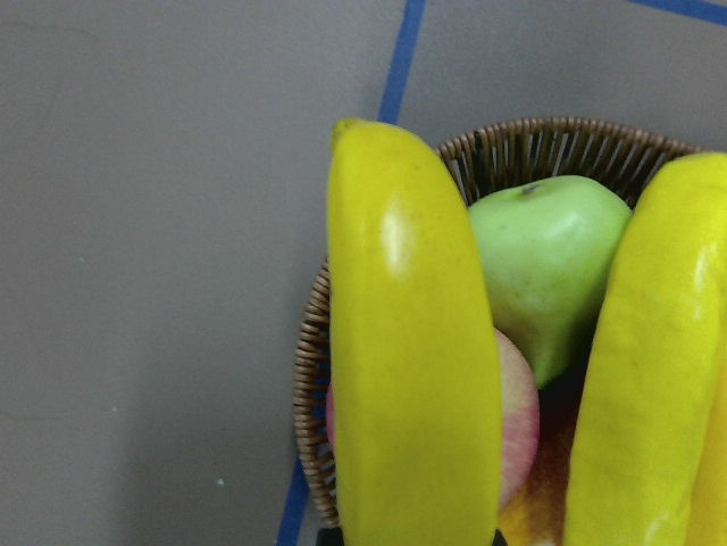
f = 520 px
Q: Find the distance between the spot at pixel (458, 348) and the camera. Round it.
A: Looks like 11cm.
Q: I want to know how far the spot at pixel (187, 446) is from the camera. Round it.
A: Estimated at 26cm.
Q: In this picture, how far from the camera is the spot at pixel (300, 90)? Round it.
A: About 27cm from the camera.
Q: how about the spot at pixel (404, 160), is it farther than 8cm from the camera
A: Yes
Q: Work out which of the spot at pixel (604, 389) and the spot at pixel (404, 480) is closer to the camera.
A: The spot at pixel (404, 480) is nearer.
